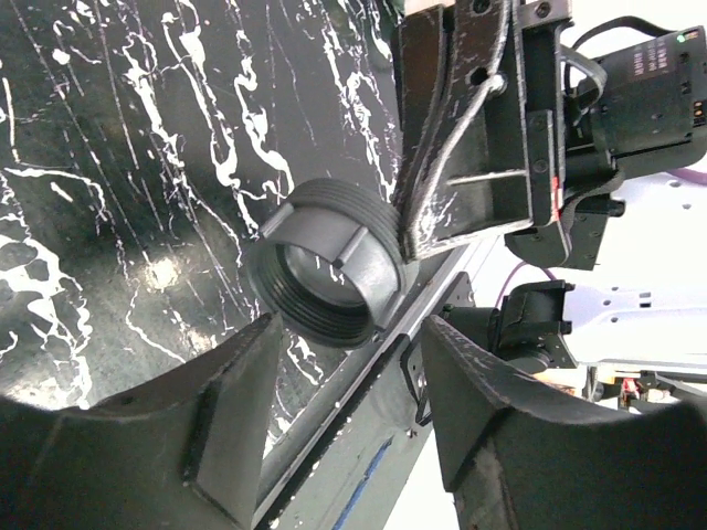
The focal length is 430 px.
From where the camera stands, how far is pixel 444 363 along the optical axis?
0.357 feet

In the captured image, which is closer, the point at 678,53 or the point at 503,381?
the point at 503,381

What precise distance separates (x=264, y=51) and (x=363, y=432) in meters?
0.32

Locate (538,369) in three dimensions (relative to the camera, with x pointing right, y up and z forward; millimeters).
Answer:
(176, -96, 410)

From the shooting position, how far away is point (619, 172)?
24.9 centimetres

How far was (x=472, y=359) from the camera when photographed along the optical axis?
10.2 centimetres

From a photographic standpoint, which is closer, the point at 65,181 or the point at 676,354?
the point at 65,181

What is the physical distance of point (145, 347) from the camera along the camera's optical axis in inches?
8.94

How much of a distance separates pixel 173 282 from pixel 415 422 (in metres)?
0.30

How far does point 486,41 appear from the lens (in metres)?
0.17

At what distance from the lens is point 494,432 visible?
0.07 meters

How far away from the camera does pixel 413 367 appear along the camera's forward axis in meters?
0.44

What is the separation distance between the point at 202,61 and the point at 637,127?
0.832 ft

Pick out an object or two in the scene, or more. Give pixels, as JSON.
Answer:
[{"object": "threaded collar", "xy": [326, 265]}]

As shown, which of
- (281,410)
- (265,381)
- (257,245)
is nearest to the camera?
(265,381)

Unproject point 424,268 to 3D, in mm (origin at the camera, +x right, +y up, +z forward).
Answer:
(81, 0, 503)

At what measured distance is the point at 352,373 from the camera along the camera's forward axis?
38.2cm

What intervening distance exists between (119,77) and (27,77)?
0.142ft
